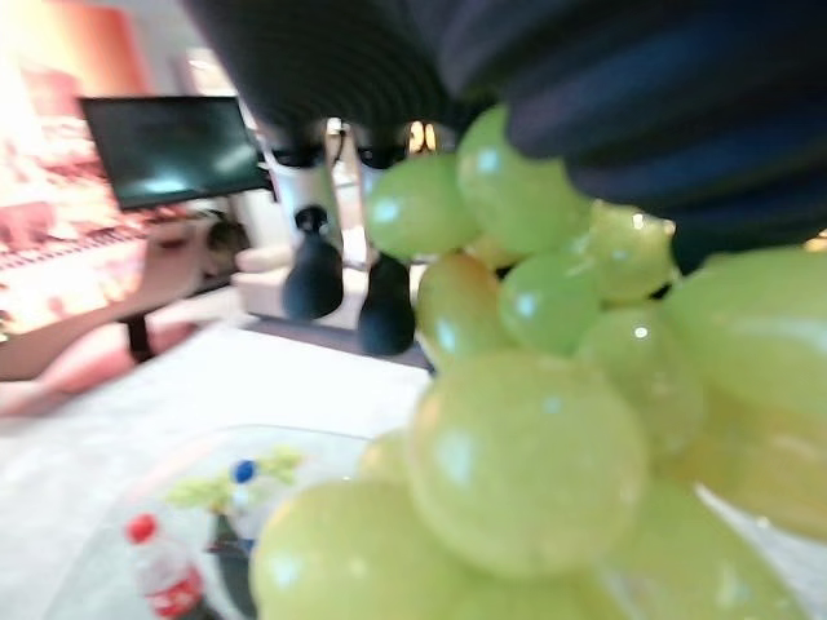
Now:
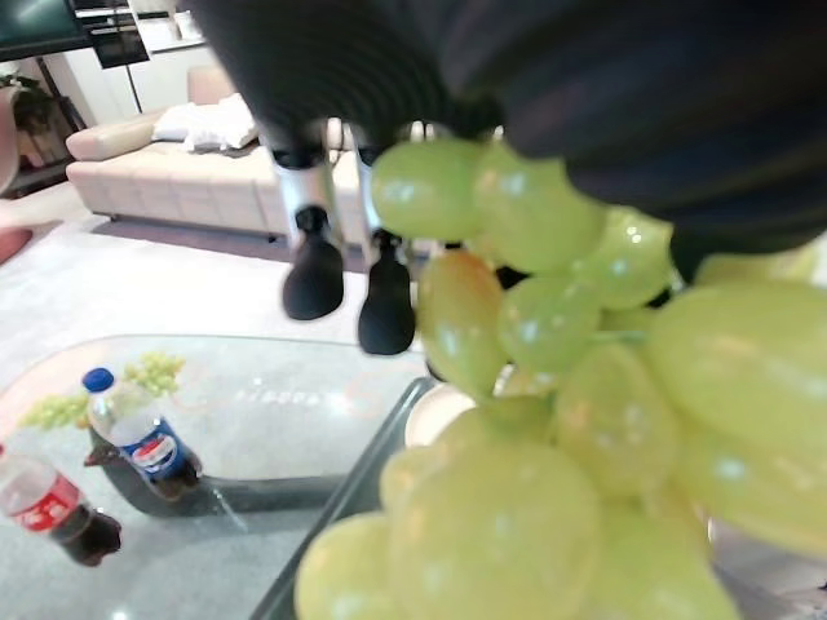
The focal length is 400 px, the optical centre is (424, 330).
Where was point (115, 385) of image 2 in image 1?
[253, 477]
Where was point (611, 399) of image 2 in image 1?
moved
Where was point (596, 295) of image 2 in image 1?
moved
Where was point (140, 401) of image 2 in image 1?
[268, 496]
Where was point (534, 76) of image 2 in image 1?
on the gripper
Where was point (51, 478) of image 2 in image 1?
[181, 564]
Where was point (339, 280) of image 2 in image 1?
on the gripper
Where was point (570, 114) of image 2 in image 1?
on the gripper
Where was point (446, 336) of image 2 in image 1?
moved
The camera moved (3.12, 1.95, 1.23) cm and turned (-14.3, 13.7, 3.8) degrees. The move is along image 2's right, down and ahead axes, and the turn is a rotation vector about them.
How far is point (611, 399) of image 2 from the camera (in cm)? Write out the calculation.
Same point in image 1: it moved, so can't triangulate
Depth by eye ≈ 6.9 cm
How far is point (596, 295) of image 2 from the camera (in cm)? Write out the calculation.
Same point in image 1: it moved, so can't triangulate
Depth by eye ≈ 8.7 cm
